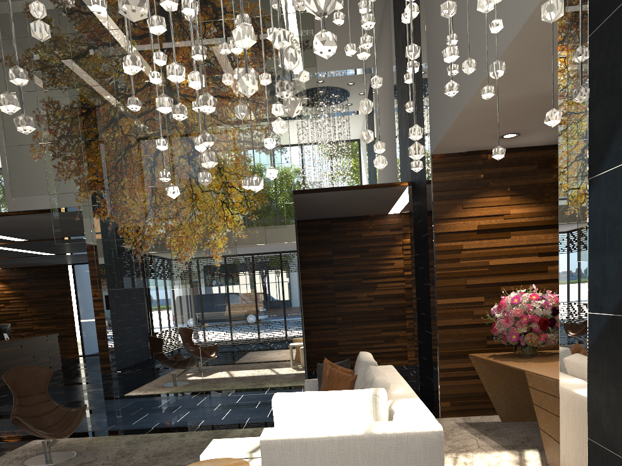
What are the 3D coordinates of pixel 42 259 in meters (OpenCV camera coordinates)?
(-6.98, 0.68, 14.38)

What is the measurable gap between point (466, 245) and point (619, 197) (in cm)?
376

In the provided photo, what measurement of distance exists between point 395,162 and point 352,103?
91cm

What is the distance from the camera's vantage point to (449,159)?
5.94m

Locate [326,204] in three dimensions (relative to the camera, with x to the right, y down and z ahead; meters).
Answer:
(0.23, -0.41, 8.75)

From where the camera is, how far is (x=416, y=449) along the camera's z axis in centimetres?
282

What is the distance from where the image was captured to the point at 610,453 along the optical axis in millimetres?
2071

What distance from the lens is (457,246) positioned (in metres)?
5.84

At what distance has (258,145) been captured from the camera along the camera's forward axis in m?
6.51

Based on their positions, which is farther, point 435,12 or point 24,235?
point 24,235

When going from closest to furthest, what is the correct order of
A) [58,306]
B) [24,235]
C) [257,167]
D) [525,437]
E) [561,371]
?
[561,371] → [525,437] → [257,167] → [24,235] → [58,306]

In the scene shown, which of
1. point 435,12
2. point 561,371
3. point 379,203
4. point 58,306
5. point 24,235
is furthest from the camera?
point 58,306

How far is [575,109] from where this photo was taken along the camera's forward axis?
2552 mm

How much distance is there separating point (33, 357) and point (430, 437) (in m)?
11.6

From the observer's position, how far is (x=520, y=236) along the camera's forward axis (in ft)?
19.2

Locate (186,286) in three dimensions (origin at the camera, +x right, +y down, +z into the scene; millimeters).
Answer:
(-1669, 711, 7309)

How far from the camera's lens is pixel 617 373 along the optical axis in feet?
6.77

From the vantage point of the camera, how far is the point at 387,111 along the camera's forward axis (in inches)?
293

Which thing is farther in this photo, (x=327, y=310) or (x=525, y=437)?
(x=327, y=310)

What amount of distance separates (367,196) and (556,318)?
3.86 m

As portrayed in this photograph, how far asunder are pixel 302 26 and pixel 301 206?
9.18 ft

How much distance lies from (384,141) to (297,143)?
3.67 feet

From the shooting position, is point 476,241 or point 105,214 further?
point 105,214
